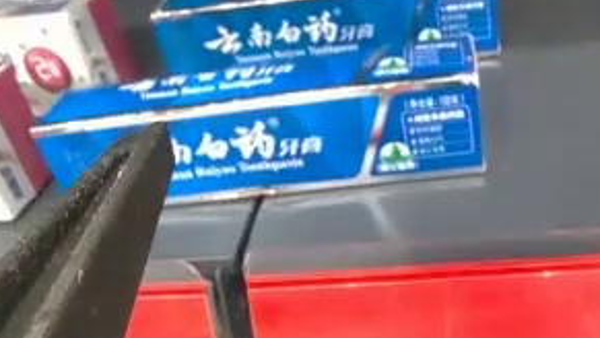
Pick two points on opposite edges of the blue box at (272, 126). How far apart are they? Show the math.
Actual size: about 18.0 cm
Edges: (42, 151), (476, 104)
Apparent size = sqrt((476 - 42)^2 + (151 - 104)^2) = 437 px
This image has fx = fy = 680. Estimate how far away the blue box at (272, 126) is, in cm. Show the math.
Depth = focal length * actual size / apparent size = 680 * 18.0 / 437 = 28.0 cm
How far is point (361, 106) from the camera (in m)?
0.263
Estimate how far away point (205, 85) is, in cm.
27.3
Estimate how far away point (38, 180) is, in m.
0.320
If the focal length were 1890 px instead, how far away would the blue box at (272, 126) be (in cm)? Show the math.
Depth = focal length * actual size / apparent size = 1890 * 18.0 / 437 = 77.8 cm
